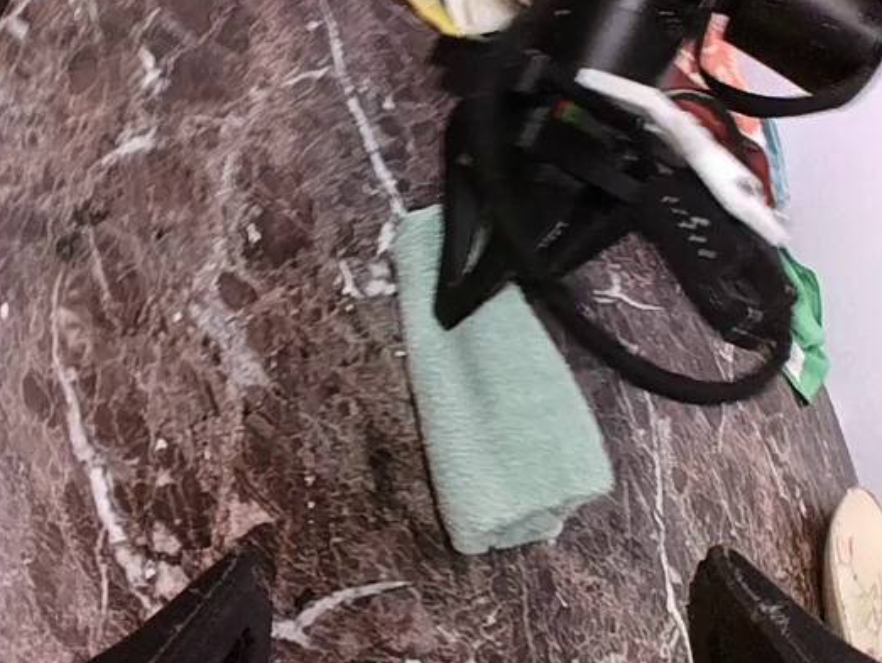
Input: If you want to line up with the pale mint-green towel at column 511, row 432, is it a left or a right move?
Options: left | right
Output: right
Input: If we only count the gripper's forward direction, how far is the pale mint-green towel from the fingertips?
Options: 3.3 inches | 0.6 inches | 1.1 inches | 1.9 inches
Output: 3.3 inches
